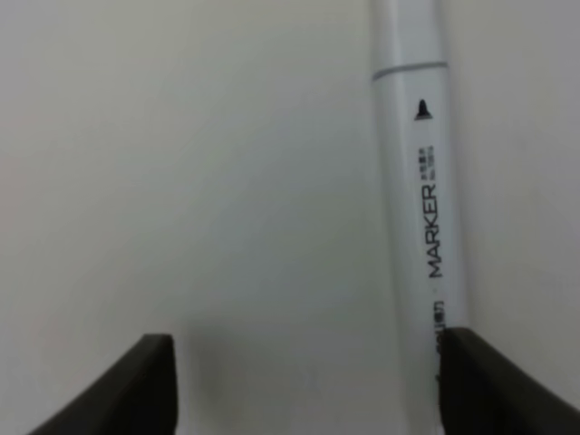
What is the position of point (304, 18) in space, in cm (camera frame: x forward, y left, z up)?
(13.5, -0.3, 4.9)

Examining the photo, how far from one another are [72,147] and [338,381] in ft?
0.296

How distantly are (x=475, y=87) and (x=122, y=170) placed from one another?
90mm

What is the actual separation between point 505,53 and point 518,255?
0.052 meters

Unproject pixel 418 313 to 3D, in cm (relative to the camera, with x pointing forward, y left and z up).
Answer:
(13.4, -3.0, -2.3)

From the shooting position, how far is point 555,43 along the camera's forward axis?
139mm

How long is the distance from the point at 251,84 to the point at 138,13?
31mm

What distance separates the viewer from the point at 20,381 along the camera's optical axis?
0.470 feet

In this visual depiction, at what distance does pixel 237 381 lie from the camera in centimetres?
14.6

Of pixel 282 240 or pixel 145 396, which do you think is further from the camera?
pixel 282 240

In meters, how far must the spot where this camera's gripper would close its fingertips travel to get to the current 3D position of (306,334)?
0.025

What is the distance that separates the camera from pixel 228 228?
14.1 cm

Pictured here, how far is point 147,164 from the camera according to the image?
0.451 ft

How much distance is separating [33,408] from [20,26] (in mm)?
95

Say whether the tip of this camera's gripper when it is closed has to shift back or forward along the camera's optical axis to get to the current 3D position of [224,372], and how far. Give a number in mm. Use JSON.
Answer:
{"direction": "forward", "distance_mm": 25}

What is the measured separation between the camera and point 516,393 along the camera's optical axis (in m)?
0.088

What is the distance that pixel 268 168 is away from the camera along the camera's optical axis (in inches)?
5.47

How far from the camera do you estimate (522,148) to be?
0.142m

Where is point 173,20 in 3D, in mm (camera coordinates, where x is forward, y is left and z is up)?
(133, 29, 48)

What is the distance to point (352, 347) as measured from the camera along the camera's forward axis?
0.480 ft

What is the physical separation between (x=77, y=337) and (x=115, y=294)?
1.5cm

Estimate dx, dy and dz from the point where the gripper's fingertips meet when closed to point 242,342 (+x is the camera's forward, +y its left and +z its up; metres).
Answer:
(0.025, 0.016, -0.002)

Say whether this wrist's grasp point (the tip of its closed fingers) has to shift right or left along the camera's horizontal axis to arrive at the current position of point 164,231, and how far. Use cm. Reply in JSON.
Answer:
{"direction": "left", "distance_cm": 3.5}

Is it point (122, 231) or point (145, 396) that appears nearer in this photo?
point (145, 396)
